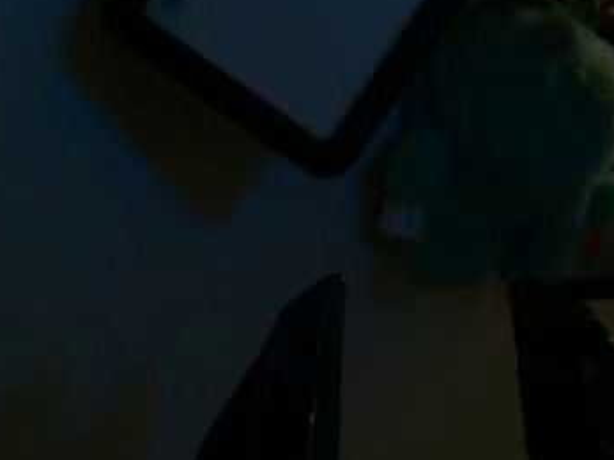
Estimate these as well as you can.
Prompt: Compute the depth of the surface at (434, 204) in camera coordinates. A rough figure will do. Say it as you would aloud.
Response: twenty-two centimetres

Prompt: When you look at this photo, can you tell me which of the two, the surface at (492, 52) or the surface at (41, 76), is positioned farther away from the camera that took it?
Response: the surface at (492, 52)

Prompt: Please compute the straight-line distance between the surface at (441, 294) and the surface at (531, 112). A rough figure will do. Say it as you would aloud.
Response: eight centimetres

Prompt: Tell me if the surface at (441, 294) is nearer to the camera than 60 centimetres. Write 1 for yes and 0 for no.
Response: 1

